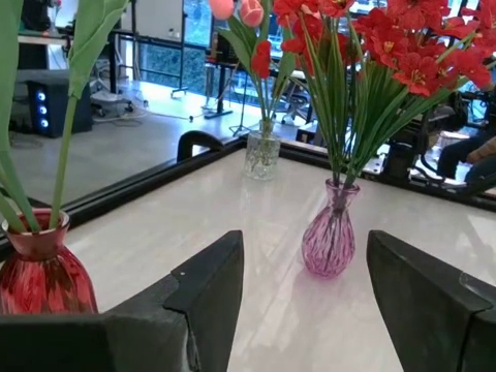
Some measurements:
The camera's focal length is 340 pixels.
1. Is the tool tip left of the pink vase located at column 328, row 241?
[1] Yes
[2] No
1
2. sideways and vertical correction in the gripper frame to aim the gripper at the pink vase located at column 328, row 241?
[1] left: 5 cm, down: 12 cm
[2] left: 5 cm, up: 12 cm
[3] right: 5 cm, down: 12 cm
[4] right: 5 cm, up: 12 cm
3
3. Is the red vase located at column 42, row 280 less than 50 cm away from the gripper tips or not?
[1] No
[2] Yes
2
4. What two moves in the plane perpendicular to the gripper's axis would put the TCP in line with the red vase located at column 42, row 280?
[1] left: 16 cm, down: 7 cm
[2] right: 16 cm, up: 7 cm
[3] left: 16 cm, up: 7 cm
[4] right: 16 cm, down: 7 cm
1
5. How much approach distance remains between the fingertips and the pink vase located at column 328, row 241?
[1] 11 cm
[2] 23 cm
2
